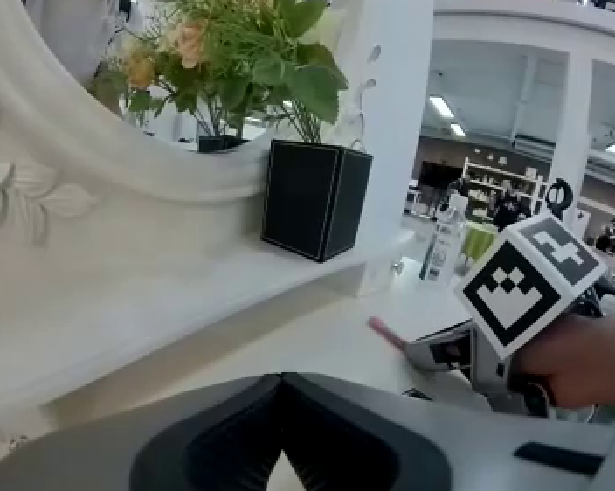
For the log: distance between the surface at (46,355) and the surface at (215,60) (cm)? Format: JSON
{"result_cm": 21.3}
Camera-to-surface at (453,56) range (cm)? Format: JSON
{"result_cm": 247.6}
What is the range offset of the surface at (367,34) behind the surface at (124,350) (cm)? Format: JSON
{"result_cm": 25.4}
The surface at (124,350) from the surface at (367,34), distance (cm)? Format: JSON
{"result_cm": 52.4}
Tell me by how much the surface at (215,60) is farther from the camera than the surface at (46,355). Report lengths in cm. Format: JSON
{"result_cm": 6.2}
depth of the surface at (261,168)
Report lengths in cm. Format: JSON
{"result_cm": 29.1}
distance from the surface at (453,56) to the surface at (261,168) (cm)? Format: JSON
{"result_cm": 345.2}
